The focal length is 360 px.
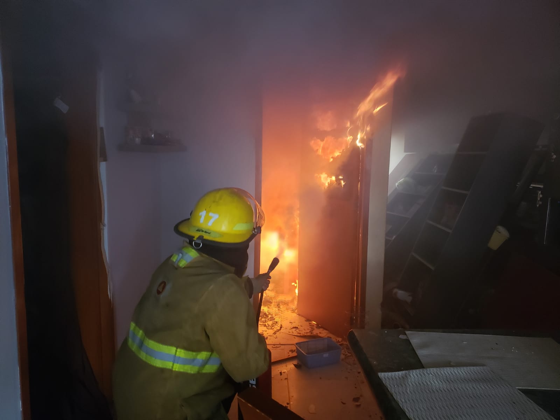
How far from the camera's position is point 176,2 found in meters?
2.22

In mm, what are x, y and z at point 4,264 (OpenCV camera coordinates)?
(-904, 179, 1180)

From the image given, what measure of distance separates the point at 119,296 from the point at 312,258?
1833 millimetres

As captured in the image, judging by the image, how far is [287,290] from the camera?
4.13 meters

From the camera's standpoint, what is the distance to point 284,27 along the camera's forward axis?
9.06 feet

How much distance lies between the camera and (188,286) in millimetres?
1346

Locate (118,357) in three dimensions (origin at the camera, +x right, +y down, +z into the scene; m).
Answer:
(-0.67, 0.61, 1.49)

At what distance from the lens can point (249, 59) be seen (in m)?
2.92

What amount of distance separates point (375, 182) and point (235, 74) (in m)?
1.42

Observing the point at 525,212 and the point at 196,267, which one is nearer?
the point at 196,267

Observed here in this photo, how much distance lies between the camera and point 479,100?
117 inches

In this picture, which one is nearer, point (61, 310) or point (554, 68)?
point (61, 310)

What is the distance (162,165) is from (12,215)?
1659 millimetres

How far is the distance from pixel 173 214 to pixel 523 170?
8.45 ft

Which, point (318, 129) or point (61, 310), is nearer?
point (61, 310)

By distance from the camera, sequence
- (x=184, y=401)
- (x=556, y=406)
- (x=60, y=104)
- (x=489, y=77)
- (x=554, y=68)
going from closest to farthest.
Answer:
(x=556, y=406)
(x=184, y=401)
(x=60, y=104)
(x=554, y=68)
(x=489, y=77)

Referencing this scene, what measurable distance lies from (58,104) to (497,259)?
9.49 ft

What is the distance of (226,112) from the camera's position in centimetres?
288

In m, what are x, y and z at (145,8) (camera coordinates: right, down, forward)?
(-0.80, -1.20, 2.14)

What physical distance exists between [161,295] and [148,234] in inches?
53.0

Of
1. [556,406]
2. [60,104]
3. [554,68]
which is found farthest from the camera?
[554,68]

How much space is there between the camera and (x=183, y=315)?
1309 mm

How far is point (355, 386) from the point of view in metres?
2.53
